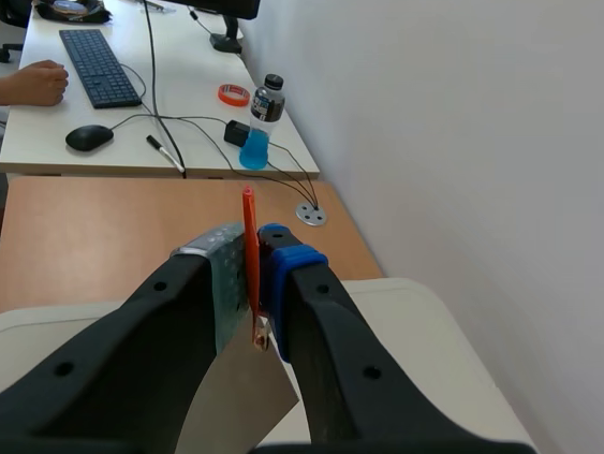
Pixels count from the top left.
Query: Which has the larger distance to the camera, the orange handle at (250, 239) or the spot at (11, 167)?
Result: the spot at (11, 167)
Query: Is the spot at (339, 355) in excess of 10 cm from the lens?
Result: no
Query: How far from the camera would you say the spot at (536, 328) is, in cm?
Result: approx. 57.9 cm
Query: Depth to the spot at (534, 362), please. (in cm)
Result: approx. 58.2 cm
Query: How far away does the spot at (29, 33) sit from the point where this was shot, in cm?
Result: approx. 113.4 cm
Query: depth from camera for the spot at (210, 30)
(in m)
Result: approx. 1.492 m
